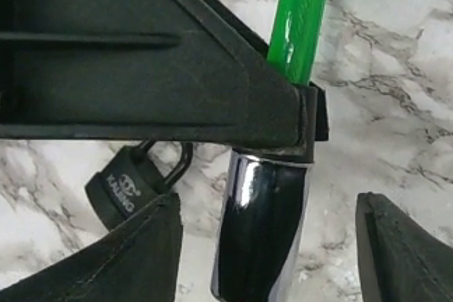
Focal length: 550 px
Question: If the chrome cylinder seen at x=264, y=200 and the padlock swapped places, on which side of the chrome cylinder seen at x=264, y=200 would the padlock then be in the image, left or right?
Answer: right

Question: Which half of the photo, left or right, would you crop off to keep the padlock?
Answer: right

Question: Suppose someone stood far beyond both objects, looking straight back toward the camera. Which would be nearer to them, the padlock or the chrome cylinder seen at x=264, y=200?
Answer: the padlock

